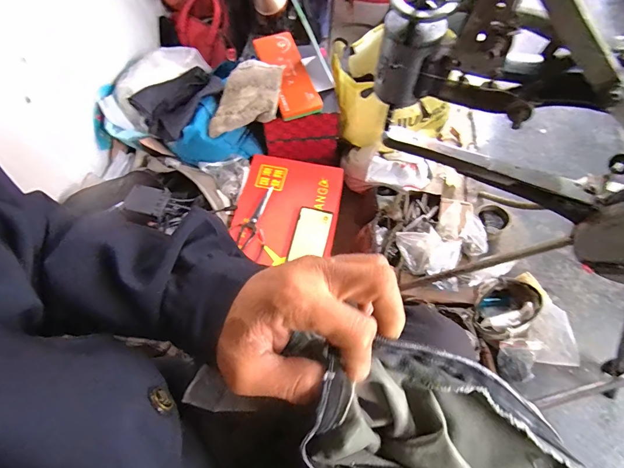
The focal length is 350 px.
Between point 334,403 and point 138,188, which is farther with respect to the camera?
point 138,188

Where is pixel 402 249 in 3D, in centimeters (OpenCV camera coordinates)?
(19.1, 3.3, 73.1)

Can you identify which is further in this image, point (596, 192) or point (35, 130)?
point (35, 130)

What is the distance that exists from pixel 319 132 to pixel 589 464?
2.751 ft

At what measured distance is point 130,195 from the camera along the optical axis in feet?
2.263

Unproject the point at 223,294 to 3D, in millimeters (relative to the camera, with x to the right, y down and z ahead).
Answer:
(-58, 39, 225)

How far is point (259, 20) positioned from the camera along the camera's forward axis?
87.9 cm

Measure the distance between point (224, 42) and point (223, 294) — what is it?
0.866 meters

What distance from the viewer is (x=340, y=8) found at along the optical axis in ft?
3.523

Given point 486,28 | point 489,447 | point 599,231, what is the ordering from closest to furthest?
point 489,447 < point 486,28 < point 599,231

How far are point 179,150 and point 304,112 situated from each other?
28.1 centimetres

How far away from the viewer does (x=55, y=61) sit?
25.81 inches

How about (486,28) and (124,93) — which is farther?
(124,93)

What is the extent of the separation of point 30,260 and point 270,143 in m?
0.602

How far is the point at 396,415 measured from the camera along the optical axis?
0.216m

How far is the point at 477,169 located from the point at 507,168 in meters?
0.034

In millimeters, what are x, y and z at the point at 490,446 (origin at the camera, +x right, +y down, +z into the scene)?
(115, 136, 223)

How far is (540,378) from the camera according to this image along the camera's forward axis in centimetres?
72.4

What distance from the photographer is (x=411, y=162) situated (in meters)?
0.796

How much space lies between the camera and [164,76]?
0.767m

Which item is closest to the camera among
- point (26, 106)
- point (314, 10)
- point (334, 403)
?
point (334, 403)

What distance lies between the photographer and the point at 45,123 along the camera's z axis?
2.120ft

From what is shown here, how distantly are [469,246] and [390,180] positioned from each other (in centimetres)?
22.2
